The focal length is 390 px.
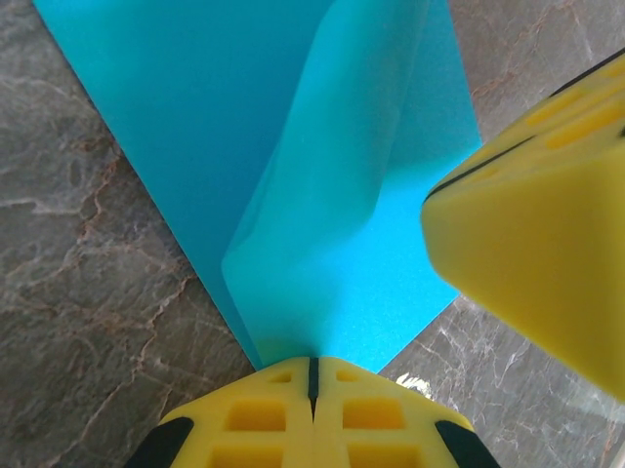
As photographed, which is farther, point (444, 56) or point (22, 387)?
point (444, 56)

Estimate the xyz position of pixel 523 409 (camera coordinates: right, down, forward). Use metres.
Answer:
(0.087, 0.070, 0.153)

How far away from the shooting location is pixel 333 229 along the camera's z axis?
0.306 ft

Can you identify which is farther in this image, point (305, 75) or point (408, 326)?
point (408, 326)

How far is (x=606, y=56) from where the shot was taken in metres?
0.155

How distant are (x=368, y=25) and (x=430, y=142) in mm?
36

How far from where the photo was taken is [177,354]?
0.078 metres

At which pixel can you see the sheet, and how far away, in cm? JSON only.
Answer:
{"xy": [225, 106], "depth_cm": 7.7}

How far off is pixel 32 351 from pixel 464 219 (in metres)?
0.075

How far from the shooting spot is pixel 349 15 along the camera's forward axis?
8.9 centimetres

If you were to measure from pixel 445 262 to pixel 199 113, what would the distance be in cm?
5.4

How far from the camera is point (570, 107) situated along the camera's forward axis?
0.062 metres

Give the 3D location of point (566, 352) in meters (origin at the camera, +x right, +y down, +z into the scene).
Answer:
(0.035, 0.016, 0.051)

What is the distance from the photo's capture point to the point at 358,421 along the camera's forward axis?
0.072 m

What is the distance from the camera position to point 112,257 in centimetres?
7.0

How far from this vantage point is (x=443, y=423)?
6.2 centimetres

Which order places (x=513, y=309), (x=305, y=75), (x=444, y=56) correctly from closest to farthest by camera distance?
1. (x=513, y=309)
2. (x=305, y=75)
3. (x=444, y=56)

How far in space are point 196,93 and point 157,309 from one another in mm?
43
